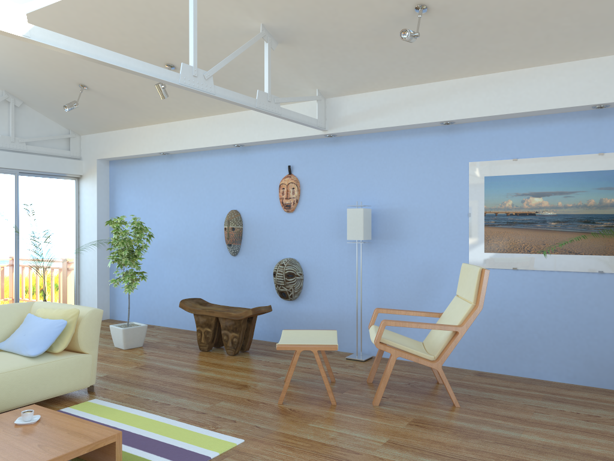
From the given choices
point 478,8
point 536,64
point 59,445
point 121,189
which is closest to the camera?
point 59,445

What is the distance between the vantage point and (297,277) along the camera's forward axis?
562cm

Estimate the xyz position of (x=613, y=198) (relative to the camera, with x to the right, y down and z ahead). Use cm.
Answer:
(238, -24, 414)

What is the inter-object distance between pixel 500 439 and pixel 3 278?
19.6ft

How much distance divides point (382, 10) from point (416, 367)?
120 inches

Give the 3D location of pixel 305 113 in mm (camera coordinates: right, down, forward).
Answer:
(-15, -1190, 5426)

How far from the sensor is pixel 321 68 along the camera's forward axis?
4.83 meters

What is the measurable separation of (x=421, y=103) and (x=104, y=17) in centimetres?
293

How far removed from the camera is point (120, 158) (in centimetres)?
712

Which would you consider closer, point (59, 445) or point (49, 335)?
point (59, 445)

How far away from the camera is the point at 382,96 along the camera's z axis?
16.3 feet

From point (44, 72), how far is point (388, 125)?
3.88 m

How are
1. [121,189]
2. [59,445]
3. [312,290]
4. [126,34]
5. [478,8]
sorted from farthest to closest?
[121,189] → [312,290] → [126,34] → [478,8] → [59,445]

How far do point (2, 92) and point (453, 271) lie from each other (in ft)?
18.9

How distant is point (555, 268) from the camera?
4361mm

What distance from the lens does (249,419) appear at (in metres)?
3.52

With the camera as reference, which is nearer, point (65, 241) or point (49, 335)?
point (49, 335)

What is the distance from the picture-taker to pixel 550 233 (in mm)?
4380

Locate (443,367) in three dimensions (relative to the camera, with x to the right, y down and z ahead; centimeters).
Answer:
(124, 124, 482)

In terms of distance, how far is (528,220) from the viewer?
4.47 meters

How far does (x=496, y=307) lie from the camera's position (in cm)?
462

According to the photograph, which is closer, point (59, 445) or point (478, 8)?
point (59, 445)

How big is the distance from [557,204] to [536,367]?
1364 mm
